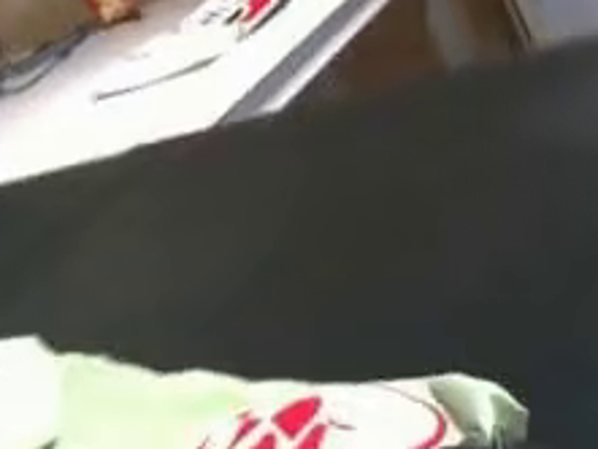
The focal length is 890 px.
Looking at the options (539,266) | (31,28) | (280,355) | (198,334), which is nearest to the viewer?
(539,266)

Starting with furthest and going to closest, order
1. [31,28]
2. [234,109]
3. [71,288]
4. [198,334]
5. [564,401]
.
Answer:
[31,28]
[234,109]
[71,288]
[198,334]
[564,401]

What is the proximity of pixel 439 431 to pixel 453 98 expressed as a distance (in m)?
0.267

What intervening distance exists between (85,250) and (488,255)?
1.069 feet

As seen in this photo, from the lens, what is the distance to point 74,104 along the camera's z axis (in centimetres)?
105.6

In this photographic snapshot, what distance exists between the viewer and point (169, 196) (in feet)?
1.983

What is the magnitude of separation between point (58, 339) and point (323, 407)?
0.255 metres

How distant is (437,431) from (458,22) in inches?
37.51

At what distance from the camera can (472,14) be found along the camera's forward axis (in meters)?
1.140

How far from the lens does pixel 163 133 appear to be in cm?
78.2

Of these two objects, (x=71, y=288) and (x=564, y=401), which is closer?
(x=564, y=401)

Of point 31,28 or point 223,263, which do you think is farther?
point 31,28

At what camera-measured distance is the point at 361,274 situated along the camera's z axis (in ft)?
1.287

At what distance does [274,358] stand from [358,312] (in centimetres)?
4.0

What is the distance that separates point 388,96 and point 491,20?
61.4 cm

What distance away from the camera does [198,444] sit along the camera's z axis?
0.305 m

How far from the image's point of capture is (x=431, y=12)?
3.737 feet

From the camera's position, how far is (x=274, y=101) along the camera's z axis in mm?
855

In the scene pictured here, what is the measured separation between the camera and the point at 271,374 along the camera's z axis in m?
0.364

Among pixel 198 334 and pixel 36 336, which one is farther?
pixel 36 336

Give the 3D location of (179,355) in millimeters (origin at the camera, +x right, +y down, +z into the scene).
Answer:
(-52, 60, 418)

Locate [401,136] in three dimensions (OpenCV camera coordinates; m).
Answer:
(0.058, -0.048, 0.492)

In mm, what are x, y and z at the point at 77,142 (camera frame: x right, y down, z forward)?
(-206, -78, 899)
